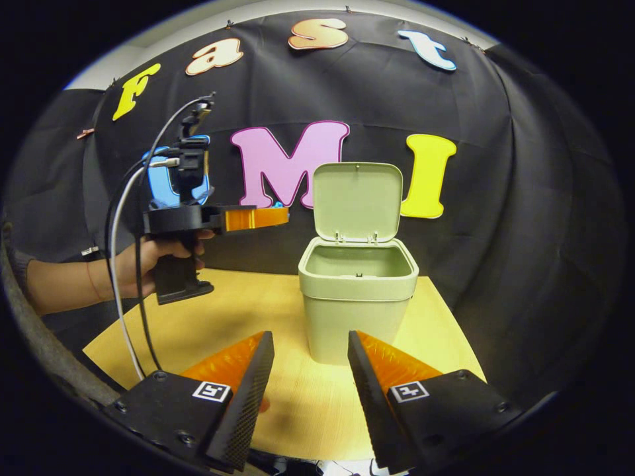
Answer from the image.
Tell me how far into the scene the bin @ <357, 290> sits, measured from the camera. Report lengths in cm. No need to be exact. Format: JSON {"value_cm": 32}
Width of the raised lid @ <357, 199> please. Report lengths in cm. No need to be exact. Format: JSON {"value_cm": 19}
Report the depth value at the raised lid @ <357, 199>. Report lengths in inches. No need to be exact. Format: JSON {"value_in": 17}
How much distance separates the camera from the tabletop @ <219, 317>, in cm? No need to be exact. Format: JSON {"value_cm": 58}
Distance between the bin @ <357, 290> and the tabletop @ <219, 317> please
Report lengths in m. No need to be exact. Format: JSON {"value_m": 0.47}
